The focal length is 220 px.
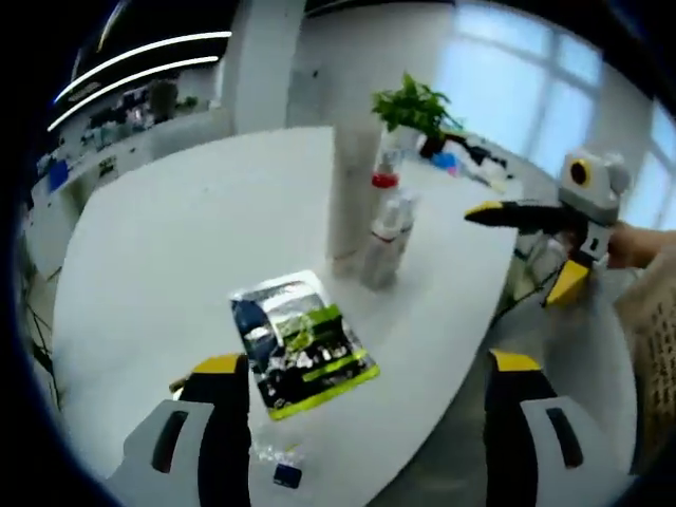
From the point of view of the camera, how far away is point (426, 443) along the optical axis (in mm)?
153

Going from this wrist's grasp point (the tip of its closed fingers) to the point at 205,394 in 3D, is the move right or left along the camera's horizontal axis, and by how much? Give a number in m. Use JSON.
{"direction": "left", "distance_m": 0.059}

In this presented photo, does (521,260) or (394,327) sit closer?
(394,327)

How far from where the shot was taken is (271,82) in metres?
1.91

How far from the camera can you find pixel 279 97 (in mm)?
2144

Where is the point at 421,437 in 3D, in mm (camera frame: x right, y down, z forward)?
(59, 168, 155)

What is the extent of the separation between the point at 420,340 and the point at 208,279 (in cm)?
27.8

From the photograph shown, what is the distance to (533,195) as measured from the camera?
1603mm

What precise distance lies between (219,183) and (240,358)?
1.688 feet

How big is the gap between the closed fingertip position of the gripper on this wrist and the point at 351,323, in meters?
0.12

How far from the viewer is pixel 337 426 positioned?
0.16 m

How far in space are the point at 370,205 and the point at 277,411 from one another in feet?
0.78

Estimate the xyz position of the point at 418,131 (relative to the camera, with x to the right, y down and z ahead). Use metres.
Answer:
(0.263, -0.567, 0.850)

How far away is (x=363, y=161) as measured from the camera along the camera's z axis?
0.676 feet

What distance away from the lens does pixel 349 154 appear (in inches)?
7.39

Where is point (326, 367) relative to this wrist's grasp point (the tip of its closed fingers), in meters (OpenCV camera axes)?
(-0.029, 0.054, 0.074)

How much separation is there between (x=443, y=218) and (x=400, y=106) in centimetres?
67.3

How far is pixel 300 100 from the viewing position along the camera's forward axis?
8.514 ft

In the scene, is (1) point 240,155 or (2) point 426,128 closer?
(1) point 240,155

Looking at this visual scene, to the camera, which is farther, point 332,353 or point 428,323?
point 428,323

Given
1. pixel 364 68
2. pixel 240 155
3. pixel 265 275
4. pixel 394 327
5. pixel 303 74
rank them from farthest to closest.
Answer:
pixel 303 74 → pixel 364 68 → pixel 240 155 → pixel 265 275 → pixel 394 327

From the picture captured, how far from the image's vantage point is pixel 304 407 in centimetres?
16.5

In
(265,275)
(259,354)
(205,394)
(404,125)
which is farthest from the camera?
(404,125)

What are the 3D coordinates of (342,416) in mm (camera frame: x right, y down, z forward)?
(-15, 141, 165)

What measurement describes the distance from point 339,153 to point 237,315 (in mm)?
200

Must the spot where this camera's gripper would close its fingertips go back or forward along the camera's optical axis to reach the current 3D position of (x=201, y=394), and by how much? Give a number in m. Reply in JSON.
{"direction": "back", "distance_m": 0.063}

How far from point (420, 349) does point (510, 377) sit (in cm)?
17.2
